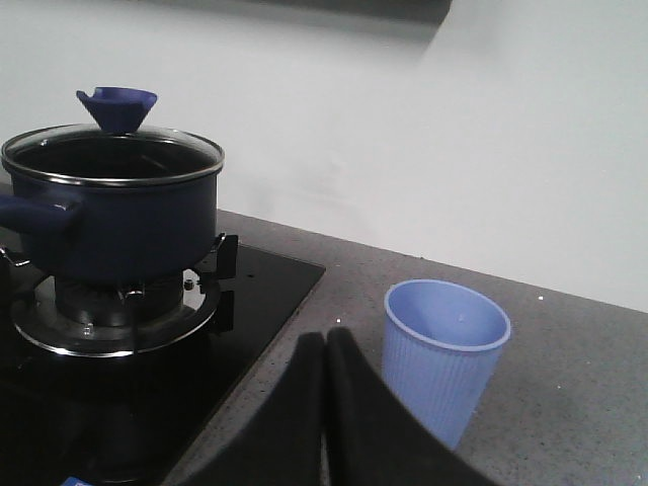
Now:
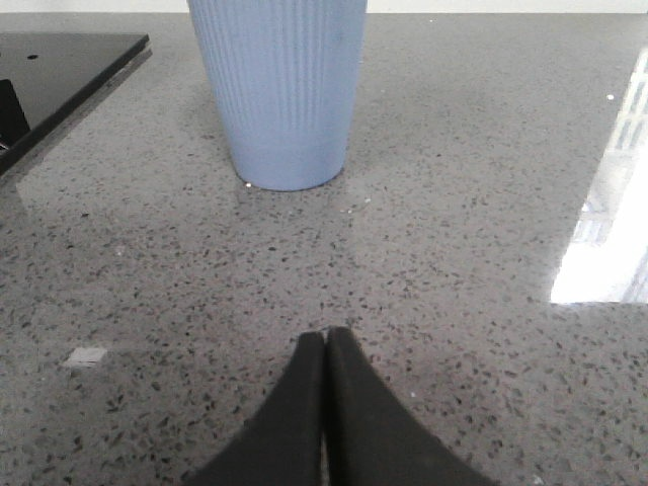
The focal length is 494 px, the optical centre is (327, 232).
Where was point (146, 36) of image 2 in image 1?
[324, 269]
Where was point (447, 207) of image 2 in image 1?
out of view
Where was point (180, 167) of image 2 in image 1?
hidden
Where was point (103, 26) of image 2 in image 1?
[293, 245]
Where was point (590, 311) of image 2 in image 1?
out of view
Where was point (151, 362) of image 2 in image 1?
out of view
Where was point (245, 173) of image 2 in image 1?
hidden
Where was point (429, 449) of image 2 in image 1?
on the gripper
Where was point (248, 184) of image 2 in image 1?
hidden
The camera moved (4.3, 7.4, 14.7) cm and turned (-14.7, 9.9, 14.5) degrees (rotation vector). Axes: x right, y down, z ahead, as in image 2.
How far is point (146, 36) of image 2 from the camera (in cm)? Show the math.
In image 1: (324, 269)
Lens distortion: small
Without the rotation = (324, 269) rotated by (14.7, -9.9, -14.5) degrees = (231, 152)
Disparity in y = 152 - 36 = 116 px
Pixels from centre = 152 - 232 = -80 px
Depth = (focal length * move down - pixels from centre * move ahead) / disparity = (494 * 7.4 - (-80) * 14.7) / 116 = (3655.6 - (-1176)) / 116 = 4831.6 / 116 = 41.7 cm
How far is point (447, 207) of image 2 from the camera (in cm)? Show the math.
In image 1: out of view, so can't triangulate
Depth ≈ 22.7 cm
